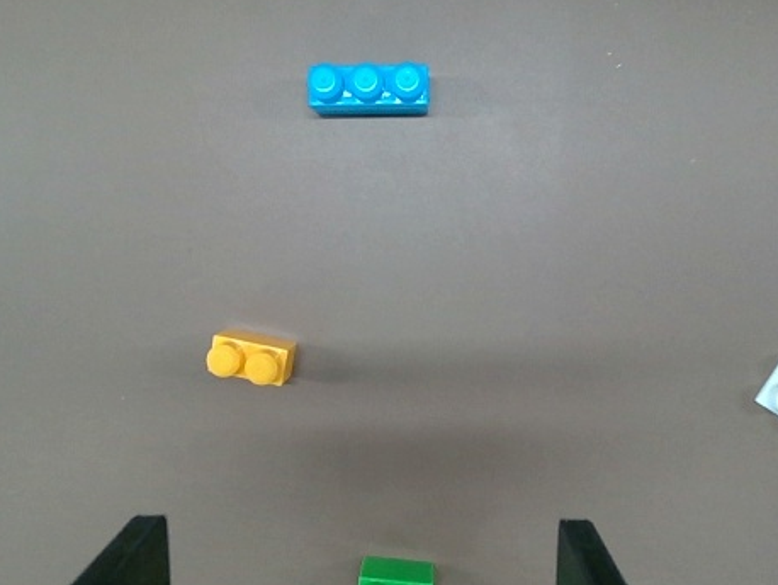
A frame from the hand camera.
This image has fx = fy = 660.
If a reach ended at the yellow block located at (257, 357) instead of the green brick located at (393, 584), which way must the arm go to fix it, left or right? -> right
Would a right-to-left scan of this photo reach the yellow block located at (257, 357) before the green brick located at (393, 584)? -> no
